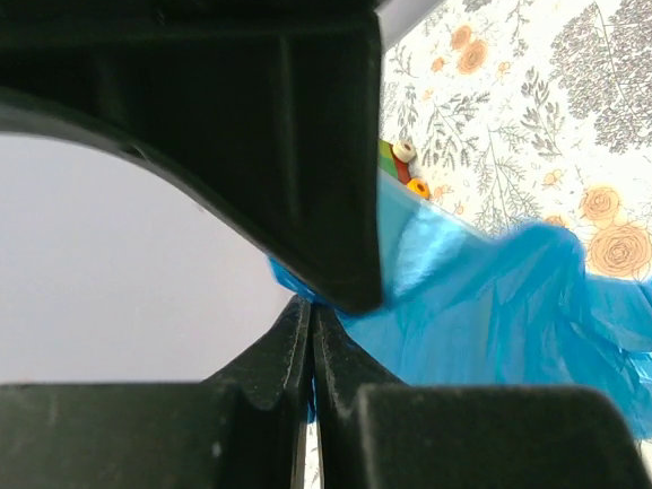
point (x=57, y=86) depth estimate ... 89 mm
depth gap point (x=147, y=217) vs point (x=347, y=367) ... 561 mm
point (x=364, y=410) distance from viewpoint ... 33 mm
